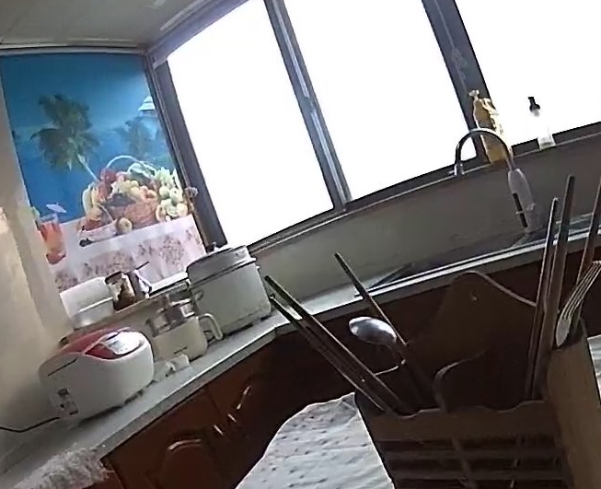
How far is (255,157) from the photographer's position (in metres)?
2.887

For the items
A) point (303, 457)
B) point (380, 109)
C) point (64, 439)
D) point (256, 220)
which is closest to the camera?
point (303, 457)

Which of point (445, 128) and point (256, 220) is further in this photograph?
point (256, 220)

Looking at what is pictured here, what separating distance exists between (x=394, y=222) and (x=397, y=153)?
40.5 centimetres

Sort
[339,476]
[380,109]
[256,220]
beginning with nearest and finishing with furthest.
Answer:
[339,476], [380,109], [256,220]

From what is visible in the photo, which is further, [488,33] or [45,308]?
[488,33]

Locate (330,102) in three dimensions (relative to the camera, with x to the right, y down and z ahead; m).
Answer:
(0.114, -0.685, 2.686)

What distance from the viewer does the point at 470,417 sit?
0.985 feet

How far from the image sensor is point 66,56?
2.532 m

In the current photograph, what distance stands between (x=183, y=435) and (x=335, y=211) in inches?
59.44

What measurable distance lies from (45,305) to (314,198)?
4.481 ft

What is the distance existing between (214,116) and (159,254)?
2.687 feet

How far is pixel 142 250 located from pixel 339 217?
35.24 inches

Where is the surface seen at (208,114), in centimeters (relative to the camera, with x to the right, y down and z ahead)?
(-51.5, -71.1, 299.6)

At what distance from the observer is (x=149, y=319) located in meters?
1.871

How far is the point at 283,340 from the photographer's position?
1.814 metres

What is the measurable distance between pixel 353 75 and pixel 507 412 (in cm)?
250.1

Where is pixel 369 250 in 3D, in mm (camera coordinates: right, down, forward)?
(288, 24, 2380)

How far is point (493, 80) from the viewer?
7.449 ft

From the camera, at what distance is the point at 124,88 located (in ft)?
9.224

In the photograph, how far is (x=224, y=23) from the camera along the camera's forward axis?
291.5 centimetres

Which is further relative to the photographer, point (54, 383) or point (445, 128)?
point (445, 128)

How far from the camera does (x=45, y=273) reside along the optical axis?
6.338 ft
